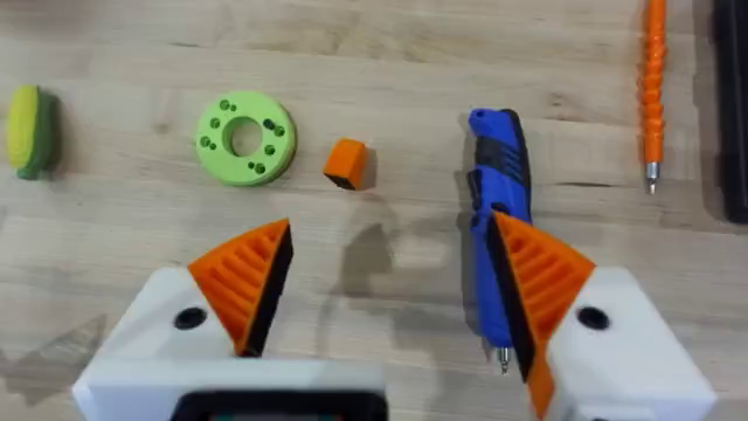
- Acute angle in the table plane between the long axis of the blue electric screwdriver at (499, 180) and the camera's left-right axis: 90°
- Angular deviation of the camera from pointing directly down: 5°
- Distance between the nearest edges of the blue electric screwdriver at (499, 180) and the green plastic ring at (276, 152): 6.1 inches
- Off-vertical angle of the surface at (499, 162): 80°
